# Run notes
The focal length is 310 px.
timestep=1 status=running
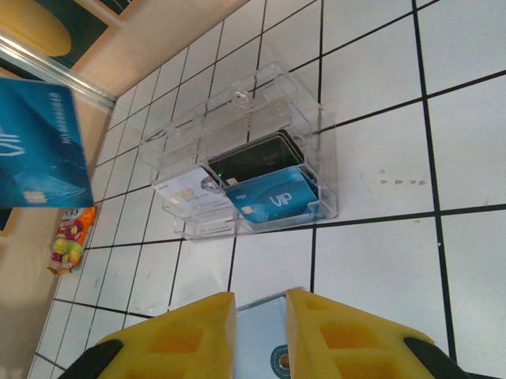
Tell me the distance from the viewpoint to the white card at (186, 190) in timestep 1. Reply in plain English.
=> Maybe 33.7 cm.
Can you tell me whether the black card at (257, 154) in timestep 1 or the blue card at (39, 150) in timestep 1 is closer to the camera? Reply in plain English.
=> The blue card, I think.
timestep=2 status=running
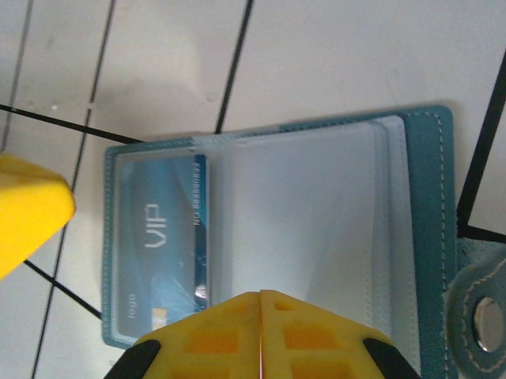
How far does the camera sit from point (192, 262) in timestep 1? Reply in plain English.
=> Looks like 38.0 cm.
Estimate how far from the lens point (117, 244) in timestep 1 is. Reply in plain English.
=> About 52.7 cm.
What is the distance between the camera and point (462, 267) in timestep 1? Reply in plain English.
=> Estimated at 19.9 cm.
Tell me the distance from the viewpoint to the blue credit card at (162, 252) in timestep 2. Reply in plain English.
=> Roughly 14.3 cm.
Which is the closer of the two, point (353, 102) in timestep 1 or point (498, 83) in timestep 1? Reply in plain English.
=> It's point (498, 83) in timestep 1.
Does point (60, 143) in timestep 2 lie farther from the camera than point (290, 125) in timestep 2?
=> Yes
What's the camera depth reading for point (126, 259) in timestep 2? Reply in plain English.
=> It's 15.5 cm away.
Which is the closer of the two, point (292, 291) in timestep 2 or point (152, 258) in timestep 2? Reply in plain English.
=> Point (292, 291) in timestep 2 is in front.
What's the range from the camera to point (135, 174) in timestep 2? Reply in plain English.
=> Roughly 15.5 cm.
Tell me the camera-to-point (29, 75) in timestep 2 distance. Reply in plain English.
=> It's 22.8 cm away.
